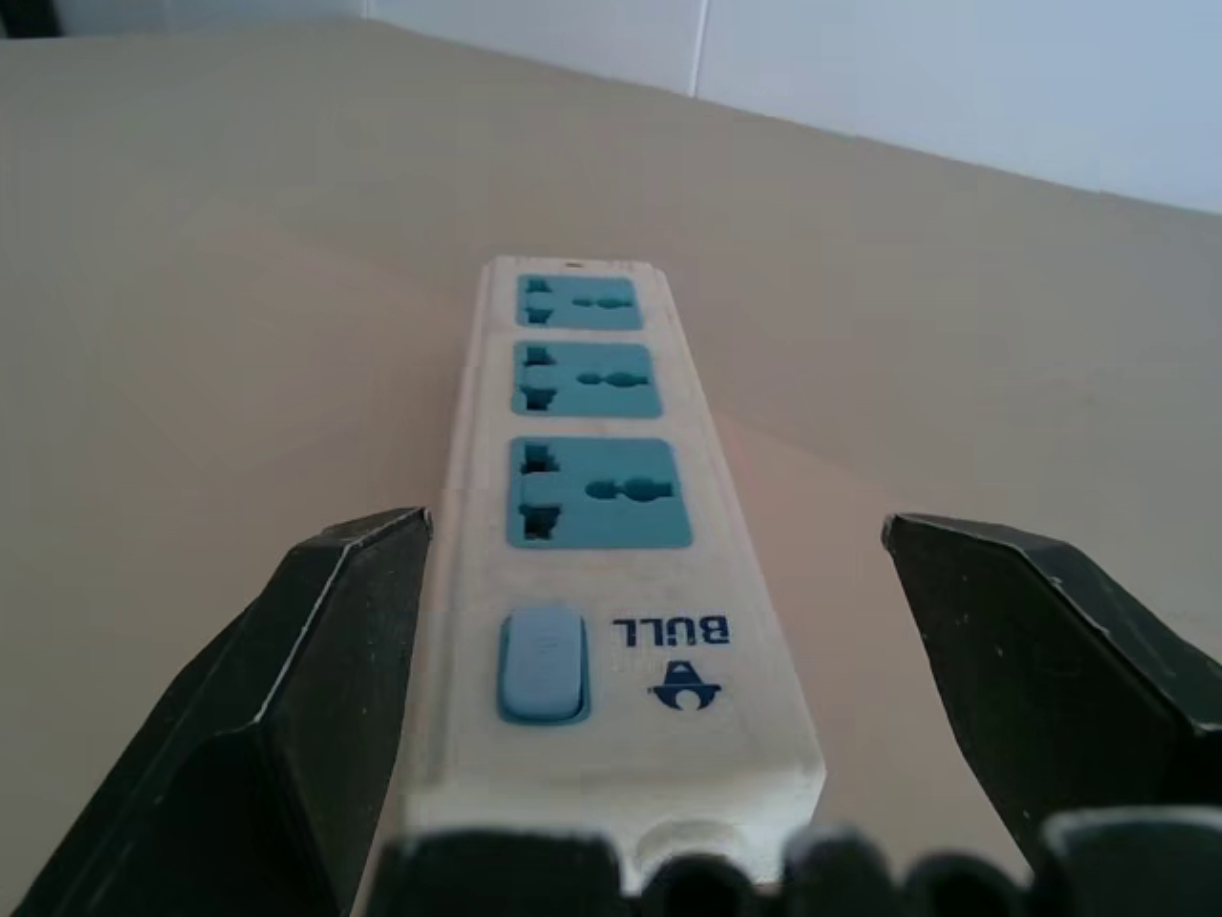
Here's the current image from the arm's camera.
the blue switch near x=545, y=673 span across - 0.011 m
